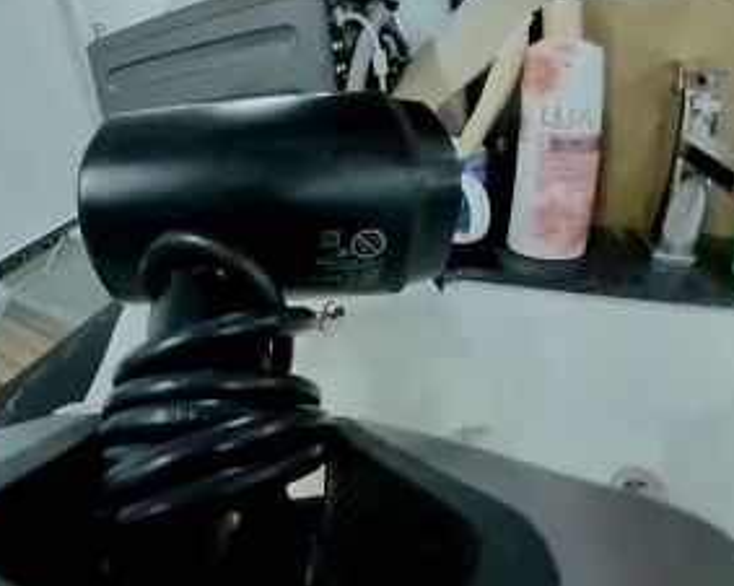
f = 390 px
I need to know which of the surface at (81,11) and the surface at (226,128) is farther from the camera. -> the surface at (81,11)
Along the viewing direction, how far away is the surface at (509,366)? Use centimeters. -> 29 cm
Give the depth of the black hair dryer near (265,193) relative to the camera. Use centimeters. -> 11 cm
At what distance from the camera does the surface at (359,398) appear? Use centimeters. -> 23 cm
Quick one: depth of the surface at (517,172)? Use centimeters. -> 35 cm
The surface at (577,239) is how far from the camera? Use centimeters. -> 36 cm
